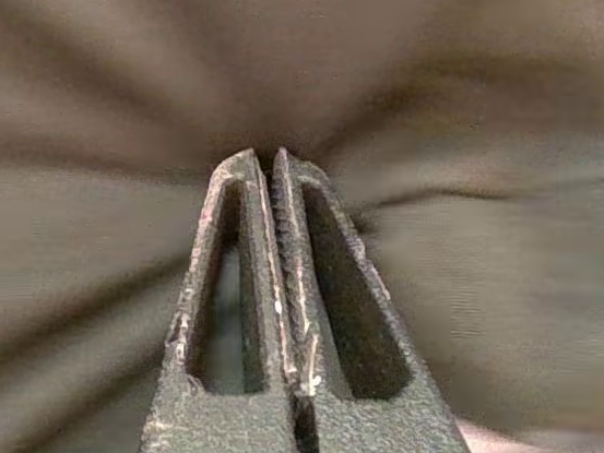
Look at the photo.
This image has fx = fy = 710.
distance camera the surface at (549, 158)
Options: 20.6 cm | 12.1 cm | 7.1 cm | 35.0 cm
12.1 cm
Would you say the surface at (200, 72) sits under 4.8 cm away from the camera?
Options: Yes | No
No
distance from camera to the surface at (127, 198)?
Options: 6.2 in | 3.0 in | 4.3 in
4.3 in
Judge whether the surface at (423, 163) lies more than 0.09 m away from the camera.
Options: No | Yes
Yes
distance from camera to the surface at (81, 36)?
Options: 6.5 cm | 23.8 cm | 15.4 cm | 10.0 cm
10.0 cm
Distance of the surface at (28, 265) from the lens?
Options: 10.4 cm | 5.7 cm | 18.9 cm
10.4 cm
